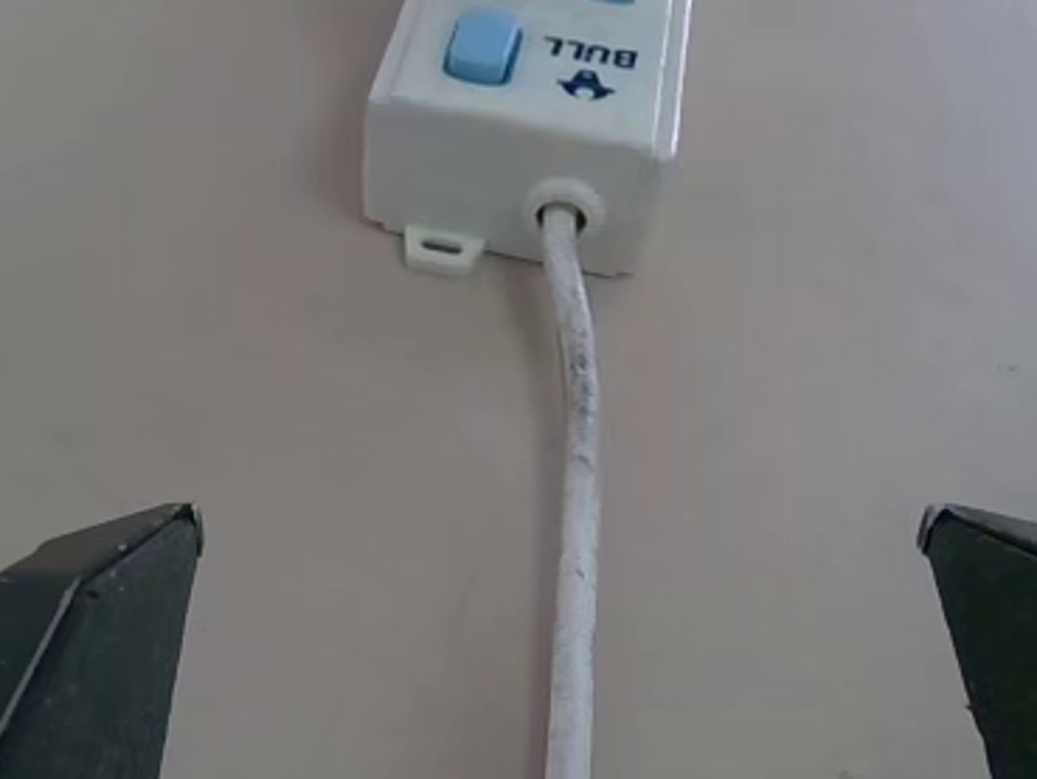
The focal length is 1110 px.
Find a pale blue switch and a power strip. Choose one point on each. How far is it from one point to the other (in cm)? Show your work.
Pale blue switch: pixel (490, 35), depth ≈ 20.7 cm
Power strip: pixel (515, 102), depth ≈ 20.2 cm
Gap across the image ≈ 1.5 cm
Depth gap = 20.7 - 20.2 = 0.5 cm
Distance = √(gap across the image² + depth gap²) = √(1.5² + 0.5²) = 1.6 cm
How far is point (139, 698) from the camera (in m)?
0.087
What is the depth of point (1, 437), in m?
0.193
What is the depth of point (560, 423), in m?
0.205
